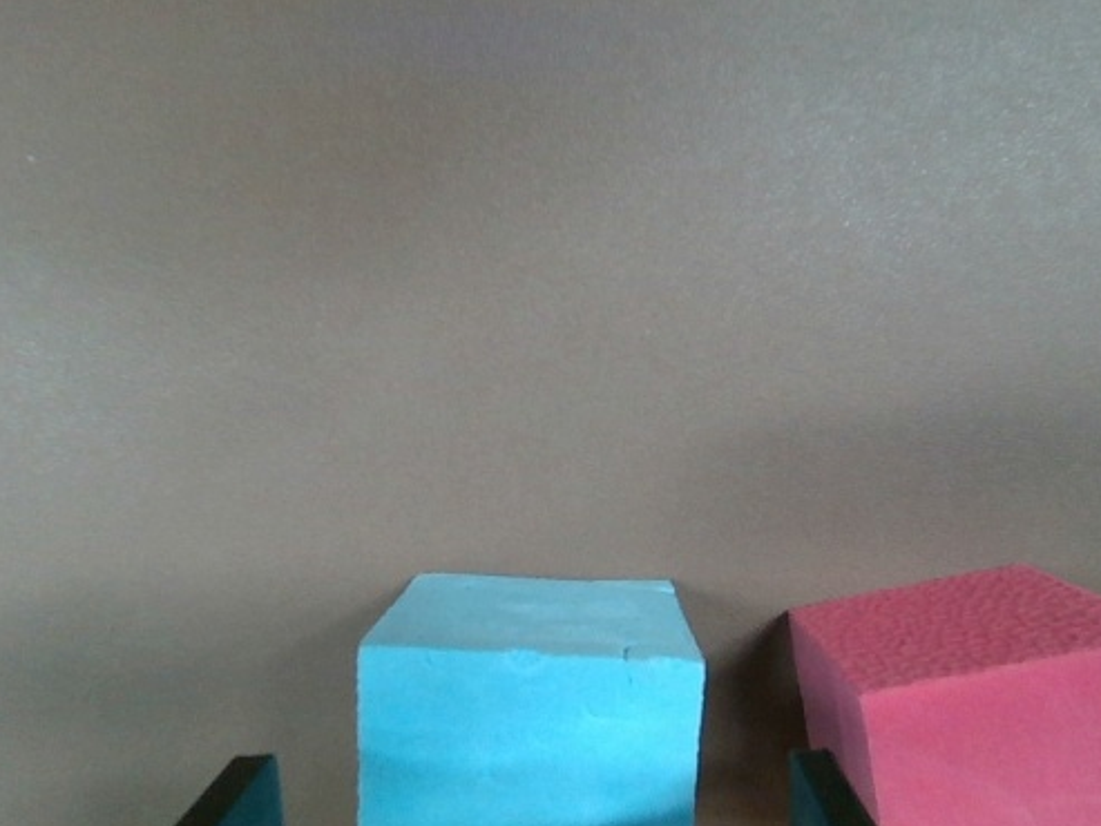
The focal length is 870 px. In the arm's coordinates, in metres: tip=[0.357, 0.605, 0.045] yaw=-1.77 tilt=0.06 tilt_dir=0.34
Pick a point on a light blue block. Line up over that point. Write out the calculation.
Light blue block: pixel (528, 708)
Going straight down, the gripper lands at: (537, 764)
Error right in the image: about -0.001 m
Error up in the image: about 0.015 m
Image right, in the arm's axes = (cos(yaw), sin(yaw)) = (cos(-1.77), sin(-1.77)) = (-0.198, -0.980)
Image up, in the arm's axes = (-sin(yaw), cos(yaw)) = (0.980, -0.198)
Move = error right * image right + error up * image up = -0.001 * (-0.198, -0.980) + 0.015 * (0.980, -0.198) = (0.015, -0.002) m
Goal = tip + move = (0.357, 0.605) + (0.015, -0.002) = (0.372, 0.603) m
Distance to move = sqrt(0.015^2 + (-0.002)^2) = 0.015 m
Lined up before the move (within 0.02 m)? 0.015 < 0.02, so yes
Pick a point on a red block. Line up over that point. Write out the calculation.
Red block: pixel (1008, 713)
Going straight down, the gripper lands at: (537, 764)
Error right in the image: about 0.085 m
Error up in the image: about 0.012 m
Image right, in the arm's axes = (cos(yaw), sin(yaw)) = (cos(-1.77), sin(-1.77)) = (-0.198, -0.980)
Image up, in the arm's axes = (-sin(yaw), cos(yaw)) = (0.980, -0.198)
Move = error right * image right + error up * image up = 0.085 * (-0.198, -0.980) + 0.012 * (0.980, -0.198) = (-0.005, -0.086) m
Goal = tip + move = (0.357, 0.605) + (-0.005, -0.086) = (0.352, 0.519) m
Distance to move = sqrt((-0.005)^2 + (-0.086)^2) = 0.086 m
Lined up before the move (within 0.02 m)? 0.086 >= 0.02, so no
